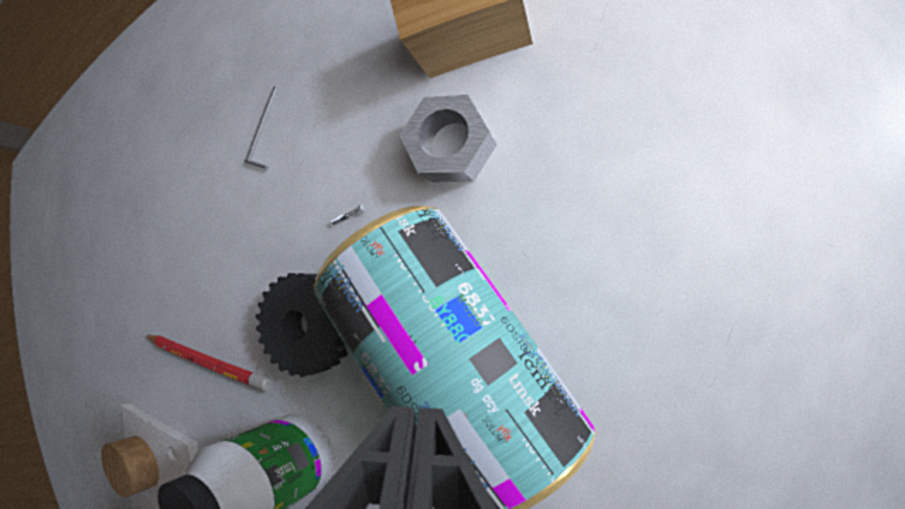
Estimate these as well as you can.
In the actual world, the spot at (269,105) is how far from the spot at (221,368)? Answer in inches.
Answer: Around 6.6 inches
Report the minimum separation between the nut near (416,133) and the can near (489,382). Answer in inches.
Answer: Around 0.8 inches
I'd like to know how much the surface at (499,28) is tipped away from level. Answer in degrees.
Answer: Around 90°
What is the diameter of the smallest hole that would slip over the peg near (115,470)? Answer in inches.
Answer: Around 1.7 inches
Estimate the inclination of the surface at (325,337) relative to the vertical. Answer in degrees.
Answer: Around 89°
